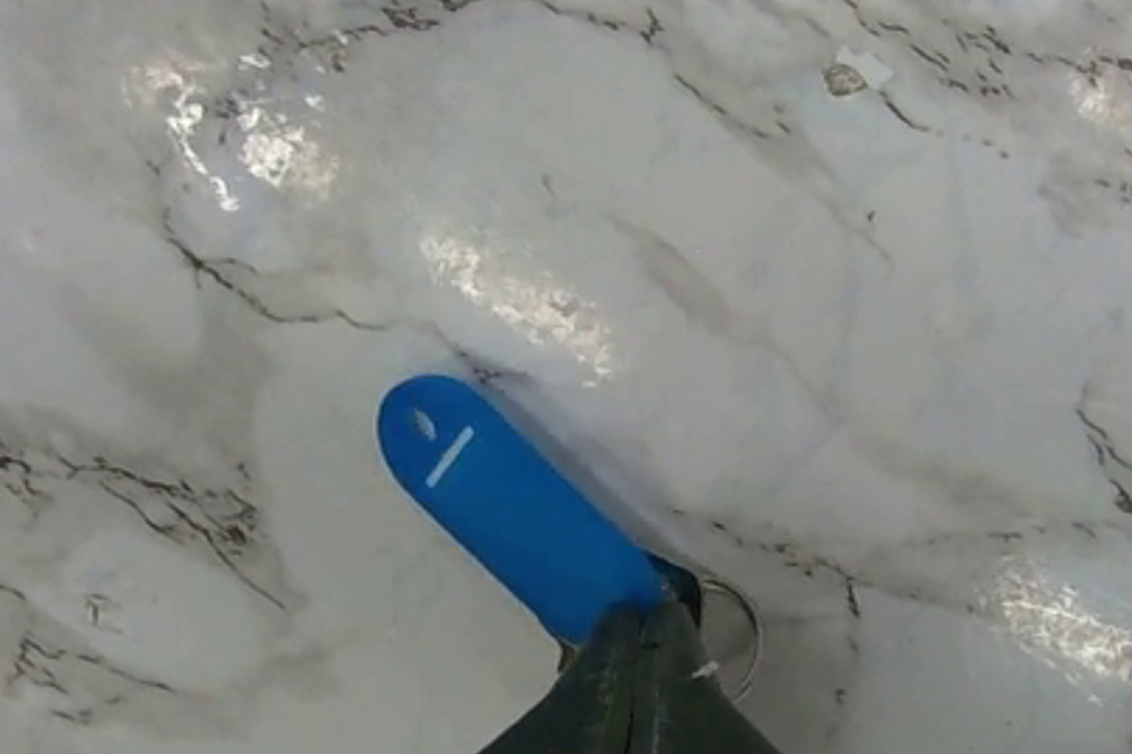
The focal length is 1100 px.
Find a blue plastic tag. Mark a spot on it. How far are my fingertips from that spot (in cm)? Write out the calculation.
Where the fingertips would meet: pixel (646, 631), depth ≈ 14.9 cm
Blue plastic tag: pixel (455, 452), depth ≈ 14.7 cm
Ahead = object depth - fingertip depth = 14.7 - 14.9 = -0.2 cm
Right of the fingertips ≈ -2.5 cm
Down from the fingertips ≈ -2.4 cm
Distance = √(ahead² + right² + down²) = √((-0.2)² + (-2.5)² + (-2.4)²) = 3.5 cm
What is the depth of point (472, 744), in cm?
17.2
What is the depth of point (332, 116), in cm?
14.3
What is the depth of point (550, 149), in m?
0.140
